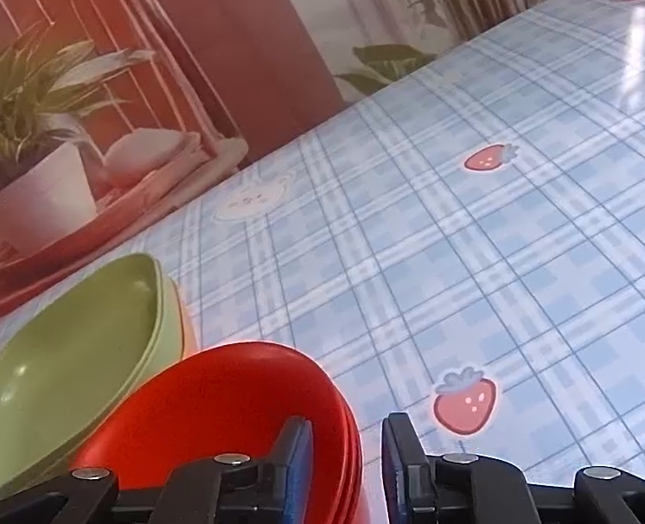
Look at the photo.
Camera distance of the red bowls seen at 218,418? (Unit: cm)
Looks like 20.2 cm.
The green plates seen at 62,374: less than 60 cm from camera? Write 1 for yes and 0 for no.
1
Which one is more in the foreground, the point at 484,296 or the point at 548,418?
The point at 548,418.
